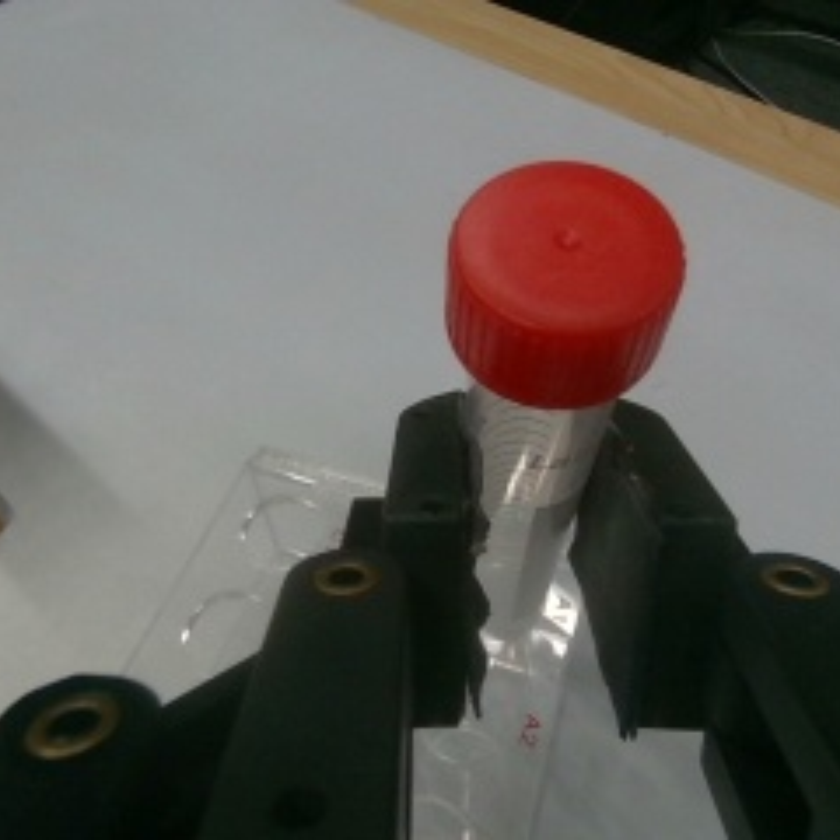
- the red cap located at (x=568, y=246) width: 16mm.
